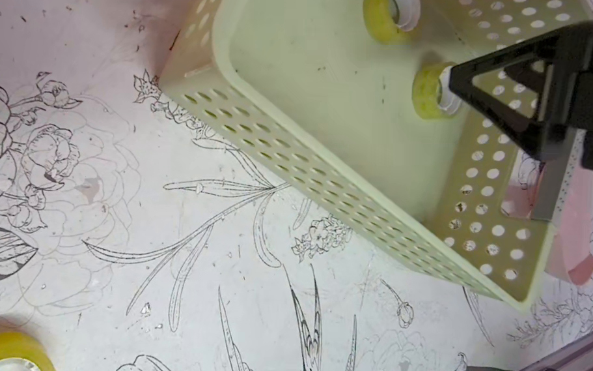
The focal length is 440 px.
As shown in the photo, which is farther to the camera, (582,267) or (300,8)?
(582,267)

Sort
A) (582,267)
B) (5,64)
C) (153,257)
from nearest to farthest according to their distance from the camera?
(5,64) → (153,257) → (582,267)

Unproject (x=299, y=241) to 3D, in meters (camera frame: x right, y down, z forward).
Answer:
(-0.002, 0.037, 0.315)

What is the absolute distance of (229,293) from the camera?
28.0 centimetres

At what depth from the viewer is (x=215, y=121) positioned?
25.2 centimetres

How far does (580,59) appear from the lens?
256 millimetres

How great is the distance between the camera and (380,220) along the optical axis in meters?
0.281

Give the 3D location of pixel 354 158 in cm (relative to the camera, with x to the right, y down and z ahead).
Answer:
(3.8, -1.9, 34.6)

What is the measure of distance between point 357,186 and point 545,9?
0.748 ft

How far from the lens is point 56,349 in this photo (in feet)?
0.685

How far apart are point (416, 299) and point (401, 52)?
7.47 inches

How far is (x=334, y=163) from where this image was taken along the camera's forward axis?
0.741ft

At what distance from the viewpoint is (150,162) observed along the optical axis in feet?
0.787

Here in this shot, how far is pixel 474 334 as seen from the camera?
18.17 inches

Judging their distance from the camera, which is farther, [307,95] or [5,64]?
[307,95]

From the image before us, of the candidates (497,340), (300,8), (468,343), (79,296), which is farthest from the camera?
(497,340)

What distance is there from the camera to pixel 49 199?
20.4 centimetres

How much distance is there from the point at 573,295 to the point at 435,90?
1.123 ft

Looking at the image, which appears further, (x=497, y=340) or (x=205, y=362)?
(x=497, y=340)

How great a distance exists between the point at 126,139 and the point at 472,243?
0.915 ft

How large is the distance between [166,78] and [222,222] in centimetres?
9.1

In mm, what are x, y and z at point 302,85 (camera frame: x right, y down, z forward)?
(0, -64, 308)
